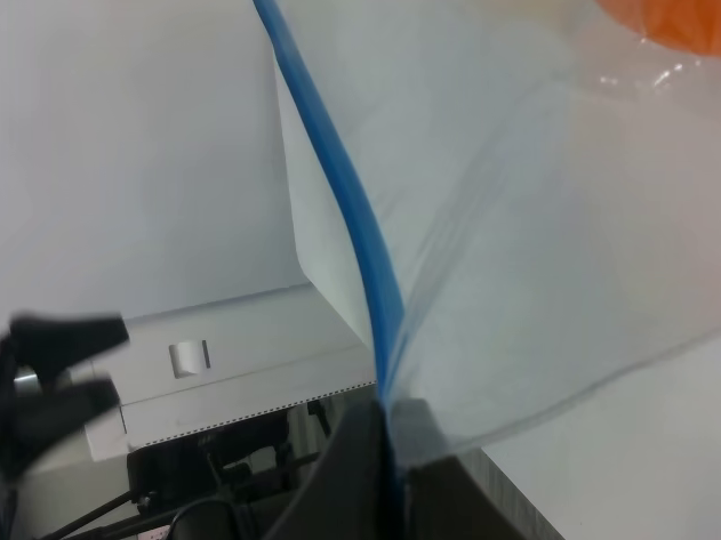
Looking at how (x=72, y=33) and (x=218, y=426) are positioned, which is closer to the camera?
(x=72, y=33)

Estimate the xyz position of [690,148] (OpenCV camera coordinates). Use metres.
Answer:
(0.116, -0.042, 0.245)

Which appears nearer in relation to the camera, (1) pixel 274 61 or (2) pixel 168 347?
(1) pixel 274 61

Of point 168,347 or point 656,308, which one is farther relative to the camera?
point 168,347

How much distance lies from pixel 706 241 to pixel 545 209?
0.100m

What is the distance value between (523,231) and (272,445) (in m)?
2.614

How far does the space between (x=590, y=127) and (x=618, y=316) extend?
0.083 m

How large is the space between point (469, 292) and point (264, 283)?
45.7 centimetres

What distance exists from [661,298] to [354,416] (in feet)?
0.686

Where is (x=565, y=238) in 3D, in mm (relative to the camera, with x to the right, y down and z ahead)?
(97, -15, 331)

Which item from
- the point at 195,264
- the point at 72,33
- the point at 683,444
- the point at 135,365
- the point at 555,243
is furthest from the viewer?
the point at 135,365

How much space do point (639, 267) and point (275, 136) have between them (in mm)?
534

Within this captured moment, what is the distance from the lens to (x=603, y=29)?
27.1 cm

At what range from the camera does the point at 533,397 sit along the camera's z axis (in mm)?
381

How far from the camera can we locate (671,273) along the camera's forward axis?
27.0 centimetres

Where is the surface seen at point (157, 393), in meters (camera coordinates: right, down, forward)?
(-0.363, 0.221, 1.253)

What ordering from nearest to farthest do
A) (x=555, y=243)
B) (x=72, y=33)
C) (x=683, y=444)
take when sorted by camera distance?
1. (x=683, y=444)
2. (x=555, y=243)
3. (x=72, y=33)

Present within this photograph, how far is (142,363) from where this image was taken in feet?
4.009

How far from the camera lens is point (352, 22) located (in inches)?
19.32

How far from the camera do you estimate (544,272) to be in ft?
1.156

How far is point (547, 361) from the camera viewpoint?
0.363m

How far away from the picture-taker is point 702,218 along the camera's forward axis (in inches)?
9.76

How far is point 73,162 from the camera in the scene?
704 millimetres
